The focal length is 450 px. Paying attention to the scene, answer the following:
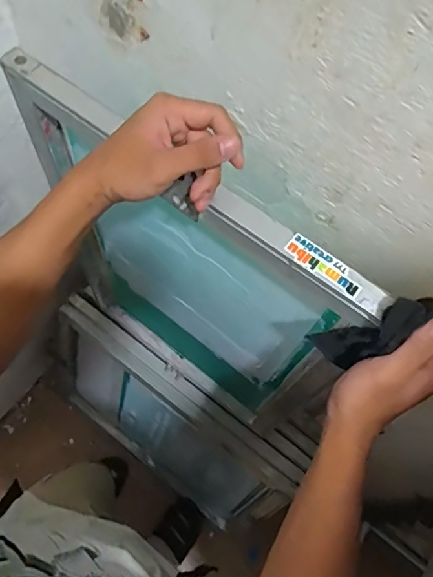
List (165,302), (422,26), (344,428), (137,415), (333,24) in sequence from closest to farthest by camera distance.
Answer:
(422,26), (333,24), (344,428), (165,302), (137,415)

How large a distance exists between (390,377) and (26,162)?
71.9 centimetres

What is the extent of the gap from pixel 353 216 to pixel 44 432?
125.9 centimetres

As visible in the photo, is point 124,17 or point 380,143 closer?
point 380,143

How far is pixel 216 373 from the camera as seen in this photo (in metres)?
0.967

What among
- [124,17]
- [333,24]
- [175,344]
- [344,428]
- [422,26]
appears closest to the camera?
[422,26]

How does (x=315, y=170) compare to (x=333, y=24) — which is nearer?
(x=333, y=24)

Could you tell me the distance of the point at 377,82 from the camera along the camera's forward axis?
1.121 feet

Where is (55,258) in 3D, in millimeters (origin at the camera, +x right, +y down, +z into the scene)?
(-133, -25, 368)

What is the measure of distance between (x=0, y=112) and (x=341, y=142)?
549 millimetres

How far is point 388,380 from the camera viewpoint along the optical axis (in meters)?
0.351

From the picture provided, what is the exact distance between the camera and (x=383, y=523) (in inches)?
43.20

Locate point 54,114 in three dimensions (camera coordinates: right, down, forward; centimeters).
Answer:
(-18.4, -19.9, 50.3)

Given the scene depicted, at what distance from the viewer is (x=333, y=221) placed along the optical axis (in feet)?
1.620

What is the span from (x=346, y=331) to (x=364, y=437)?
0.286ft

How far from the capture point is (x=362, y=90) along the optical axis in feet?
1.163

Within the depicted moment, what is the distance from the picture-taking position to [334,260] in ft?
1.240

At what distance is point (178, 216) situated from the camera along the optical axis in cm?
51.1

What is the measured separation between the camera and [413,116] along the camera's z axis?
1.129 ft

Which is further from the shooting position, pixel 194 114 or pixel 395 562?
pixel 395 562

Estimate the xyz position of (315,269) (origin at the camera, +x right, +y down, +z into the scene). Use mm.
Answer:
(82, -16, 374)

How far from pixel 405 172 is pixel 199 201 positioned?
0.180 meters

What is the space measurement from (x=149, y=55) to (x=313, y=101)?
0.671 ft
